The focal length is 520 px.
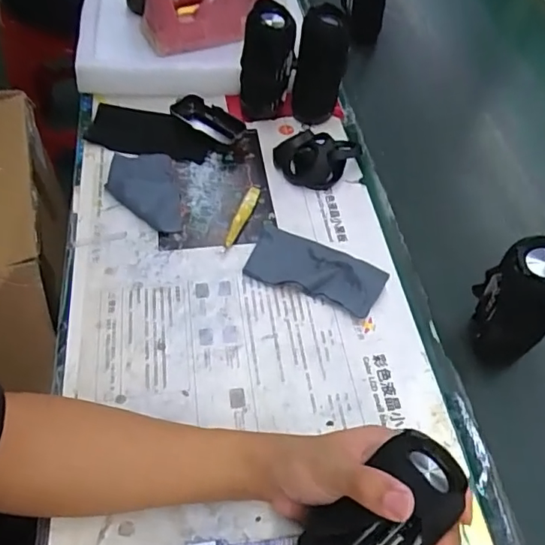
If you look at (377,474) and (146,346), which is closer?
(377,474)

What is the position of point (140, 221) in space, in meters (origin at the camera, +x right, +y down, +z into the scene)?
(-0.161, -0.062, 0.637)

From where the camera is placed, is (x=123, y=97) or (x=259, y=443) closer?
(x=259, y=443)

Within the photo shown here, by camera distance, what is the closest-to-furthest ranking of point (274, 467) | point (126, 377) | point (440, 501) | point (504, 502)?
1. point (440, 501)
2. point (274, 467)
3. point (504, 502)
4. point (126, 377)

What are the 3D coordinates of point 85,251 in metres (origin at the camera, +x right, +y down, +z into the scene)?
(-0.219, -0.024, 0.612)

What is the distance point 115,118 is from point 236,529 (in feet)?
1.855

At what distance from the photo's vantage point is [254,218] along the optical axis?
0.651m

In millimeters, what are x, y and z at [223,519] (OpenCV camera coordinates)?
(-42, 213, 448)

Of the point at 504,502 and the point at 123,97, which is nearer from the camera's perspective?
the point at 504,502

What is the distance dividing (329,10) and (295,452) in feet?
1.791

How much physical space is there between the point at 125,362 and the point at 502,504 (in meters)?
0.374

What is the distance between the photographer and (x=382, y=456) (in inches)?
14.15

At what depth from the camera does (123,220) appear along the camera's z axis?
64.1cm

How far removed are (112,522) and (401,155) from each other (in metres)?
1.194

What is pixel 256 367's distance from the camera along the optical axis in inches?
20.90

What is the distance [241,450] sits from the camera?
1.363ft

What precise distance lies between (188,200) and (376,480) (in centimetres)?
44.1

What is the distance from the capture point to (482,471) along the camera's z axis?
1.554ft

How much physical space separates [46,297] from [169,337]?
8.47 inches

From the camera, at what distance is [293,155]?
0.704m

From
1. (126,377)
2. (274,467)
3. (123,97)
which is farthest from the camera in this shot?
(123,97)

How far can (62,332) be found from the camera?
0.548m

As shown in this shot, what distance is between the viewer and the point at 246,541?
432 millimetres
